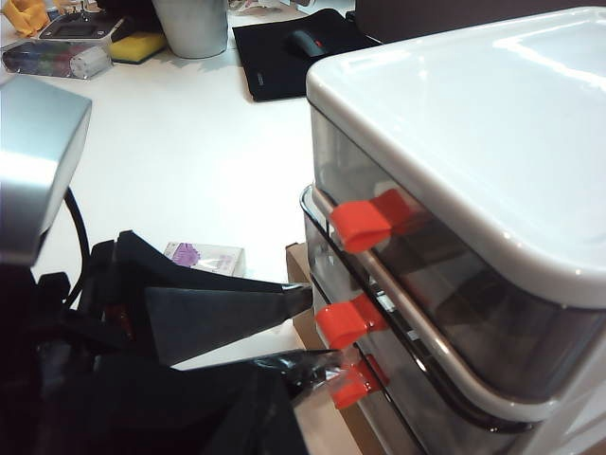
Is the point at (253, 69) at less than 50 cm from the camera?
No.
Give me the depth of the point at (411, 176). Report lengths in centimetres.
Maybe 11.7 cm.
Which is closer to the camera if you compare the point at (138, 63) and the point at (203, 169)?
It's the point at (203, 169).
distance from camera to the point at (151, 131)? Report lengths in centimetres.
I'd say 66.3 cm.
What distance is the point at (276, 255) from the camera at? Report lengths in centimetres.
Close to 44.6 cm.
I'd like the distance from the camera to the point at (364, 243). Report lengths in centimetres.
Roughly 13.9 cm.
